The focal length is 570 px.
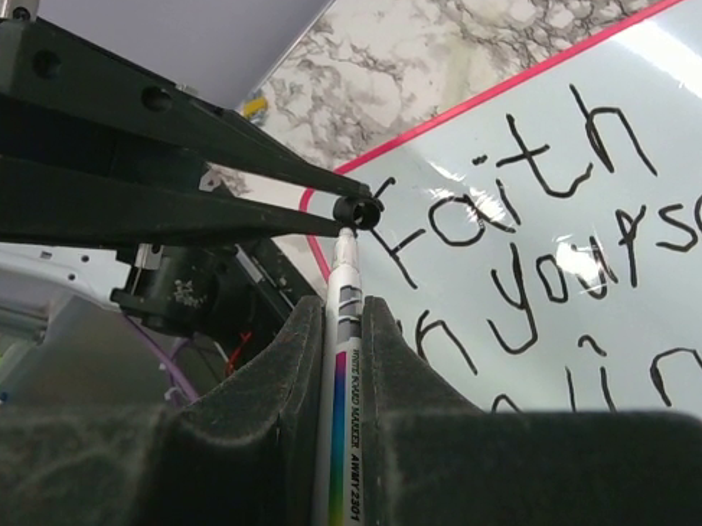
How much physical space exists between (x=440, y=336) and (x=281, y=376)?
0.945ft

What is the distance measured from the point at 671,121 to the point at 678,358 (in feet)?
0.451

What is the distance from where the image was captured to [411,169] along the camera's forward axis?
0.363m

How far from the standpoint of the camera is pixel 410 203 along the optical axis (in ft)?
1.200

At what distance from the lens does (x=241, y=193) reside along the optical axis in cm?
67.6

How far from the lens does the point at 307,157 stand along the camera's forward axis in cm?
63.7

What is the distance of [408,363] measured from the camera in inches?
3.84

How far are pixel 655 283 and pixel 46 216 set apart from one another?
0.311m

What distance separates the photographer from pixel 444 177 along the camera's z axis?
356mm

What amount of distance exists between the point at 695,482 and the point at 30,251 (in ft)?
1.704

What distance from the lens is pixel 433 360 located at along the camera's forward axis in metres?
0.374

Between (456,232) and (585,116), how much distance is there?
104 millimetres

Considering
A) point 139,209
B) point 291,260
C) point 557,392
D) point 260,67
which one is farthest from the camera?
point 260,67

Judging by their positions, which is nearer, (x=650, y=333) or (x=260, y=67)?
(x=650, y=333)

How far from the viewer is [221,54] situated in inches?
28.38

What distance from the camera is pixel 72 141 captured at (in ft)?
0.603

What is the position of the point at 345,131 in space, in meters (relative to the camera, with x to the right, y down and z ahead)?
(-0.006, -0.145, 0.622)

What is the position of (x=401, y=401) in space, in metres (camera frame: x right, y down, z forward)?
(0.007, 0.020, 0.082)

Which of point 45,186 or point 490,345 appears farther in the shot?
point 490,345

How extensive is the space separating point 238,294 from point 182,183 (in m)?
0.358

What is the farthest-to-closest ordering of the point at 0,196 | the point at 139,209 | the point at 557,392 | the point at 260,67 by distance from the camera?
the point at 260,67, the point at 557,392, the point at 139,209, the point at 0,196

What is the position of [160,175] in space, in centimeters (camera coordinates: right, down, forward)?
(-7.2, -3.3, 21.5)
